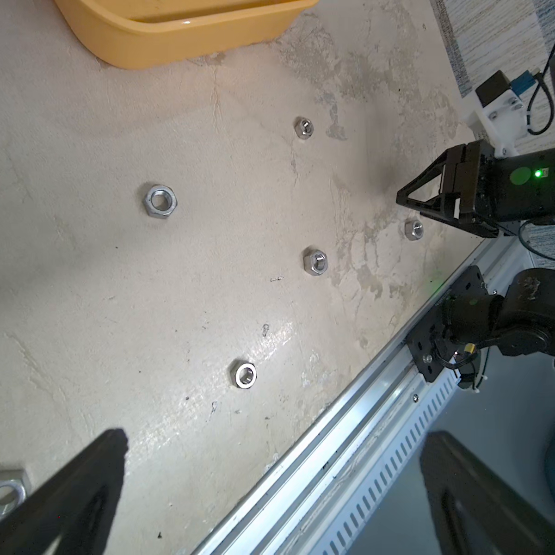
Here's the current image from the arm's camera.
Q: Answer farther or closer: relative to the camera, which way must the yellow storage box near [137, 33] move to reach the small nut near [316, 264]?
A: farther
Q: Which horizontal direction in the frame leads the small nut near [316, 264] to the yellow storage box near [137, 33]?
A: left
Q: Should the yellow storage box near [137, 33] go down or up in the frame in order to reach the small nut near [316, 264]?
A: down
